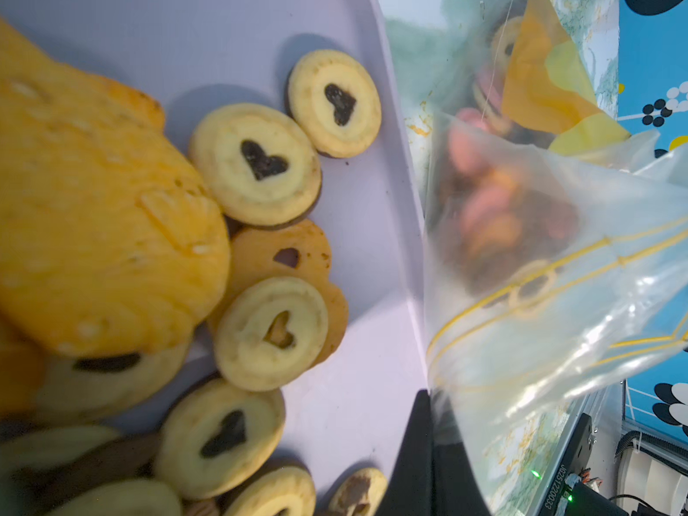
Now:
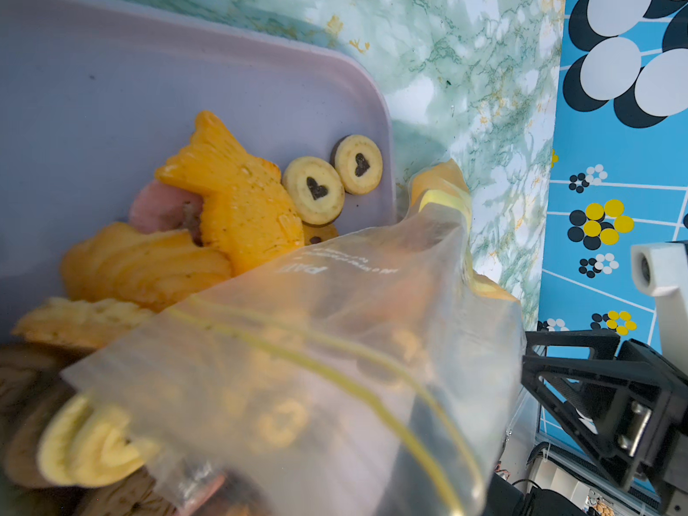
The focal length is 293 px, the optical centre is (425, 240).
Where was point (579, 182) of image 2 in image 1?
[656, 112]
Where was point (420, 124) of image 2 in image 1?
[434, 28]
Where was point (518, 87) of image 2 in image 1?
out of view
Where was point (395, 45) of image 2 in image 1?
out of view
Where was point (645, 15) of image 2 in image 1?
out of view
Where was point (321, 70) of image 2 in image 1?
out of view
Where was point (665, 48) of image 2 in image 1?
out of view
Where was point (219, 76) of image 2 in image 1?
out of view
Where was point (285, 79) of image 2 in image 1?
out of view
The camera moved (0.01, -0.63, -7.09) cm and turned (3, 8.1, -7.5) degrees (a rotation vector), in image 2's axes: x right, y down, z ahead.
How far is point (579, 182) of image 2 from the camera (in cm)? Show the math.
Match in image 1: (656, 112)
Lens distortion: small, but non-square pixels can throw off triangulation
Estimated depth ~ 51.0 cm
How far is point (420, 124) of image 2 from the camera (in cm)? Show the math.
Match in image 1: (434, 28)
Lens distortion: small, but non-square pixels can throw off triangulation
Estimated depth ~ 21.3 cm
